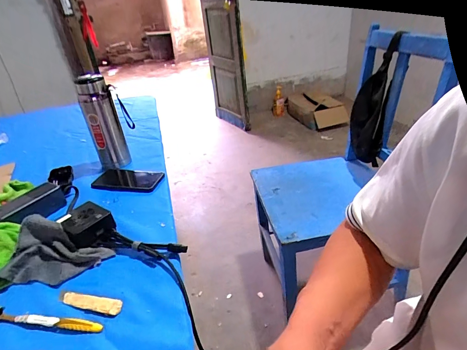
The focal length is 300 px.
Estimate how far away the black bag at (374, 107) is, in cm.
91.1
